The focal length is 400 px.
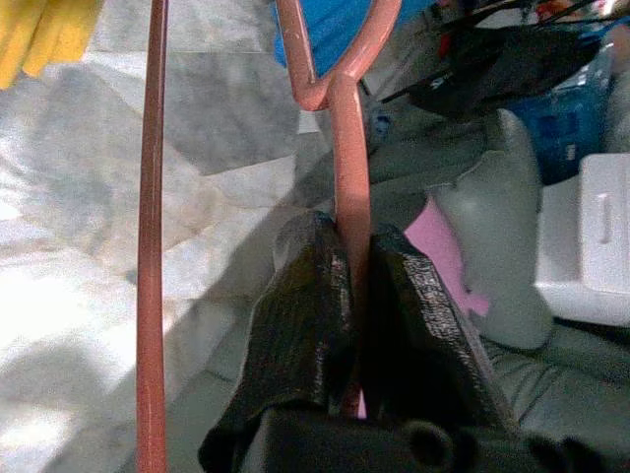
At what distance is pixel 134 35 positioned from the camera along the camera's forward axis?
0.855 metres

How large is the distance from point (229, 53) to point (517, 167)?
767mm

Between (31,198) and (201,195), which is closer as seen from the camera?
(31,198)

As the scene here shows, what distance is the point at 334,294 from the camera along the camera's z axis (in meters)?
0.063

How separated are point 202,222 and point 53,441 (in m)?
0.520

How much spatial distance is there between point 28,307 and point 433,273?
868 millimetres

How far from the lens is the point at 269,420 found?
61mm

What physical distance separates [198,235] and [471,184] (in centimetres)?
63.3

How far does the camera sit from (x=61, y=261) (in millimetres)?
765

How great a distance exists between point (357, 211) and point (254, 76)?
1.087 meters

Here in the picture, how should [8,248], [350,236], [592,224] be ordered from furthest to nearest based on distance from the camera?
1. [592,224]
2. [8,248]
3. [350,236]

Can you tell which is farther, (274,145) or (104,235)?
(274,145)

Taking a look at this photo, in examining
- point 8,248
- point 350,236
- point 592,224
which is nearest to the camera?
point 350,236

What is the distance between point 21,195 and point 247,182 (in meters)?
0.487

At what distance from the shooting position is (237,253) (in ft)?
3.345

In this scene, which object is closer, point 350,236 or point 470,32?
point 350,236

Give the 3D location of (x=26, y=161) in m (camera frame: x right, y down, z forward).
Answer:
(-0.528, -0.128, 0.724)

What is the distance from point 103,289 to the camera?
0.816 m

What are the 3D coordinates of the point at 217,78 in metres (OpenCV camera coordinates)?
(-0.247, -0.382, 0.994)

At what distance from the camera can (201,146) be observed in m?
0.962

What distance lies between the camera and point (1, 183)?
0.701 m

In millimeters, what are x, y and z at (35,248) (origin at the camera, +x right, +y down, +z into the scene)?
(-519, 32, 737)

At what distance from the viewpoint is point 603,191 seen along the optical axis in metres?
0.928
